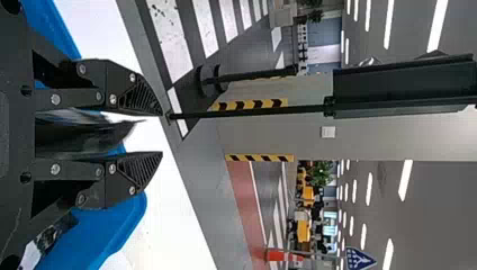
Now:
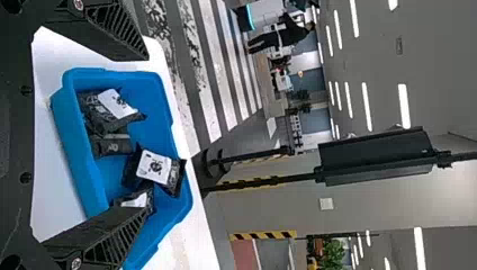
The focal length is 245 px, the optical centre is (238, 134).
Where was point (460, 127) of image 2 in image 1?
out of view
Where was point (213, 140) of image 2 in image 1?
[208, 54]
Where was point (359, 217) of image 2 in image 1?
[359, 147]
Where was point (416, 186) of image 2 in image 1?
[431, 120]
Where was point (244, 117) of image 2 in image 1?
[246, 26]
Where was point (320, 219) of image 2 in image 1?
[319, 147]
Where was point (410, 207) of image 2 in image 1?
[416, 141]
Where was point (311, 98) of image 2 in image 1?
[323, 4]
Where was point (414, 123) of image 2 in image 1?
[443, 45]
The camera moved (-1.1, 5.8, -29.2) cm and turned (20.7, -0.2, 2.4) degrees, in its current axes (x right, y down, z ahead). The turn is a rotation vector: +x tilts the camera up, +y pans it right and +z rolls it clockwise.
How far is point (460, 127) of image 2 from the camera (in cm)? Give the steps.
Same point in image 1: out of view, so can't triangulate
Depth ~ 265.7 cm
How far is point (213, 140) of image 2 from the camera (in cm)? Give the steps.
Same point in image 1: (208, 54)
Lens distortion: small
With the camera's turn undone = (208, 54) rotated by (-20.7, 0.2, -2.4) degrees = (209, 146)
Disparity in y = 146 - 140 = 6 px, too small to triangulate
Depth ~ 298.2 cm
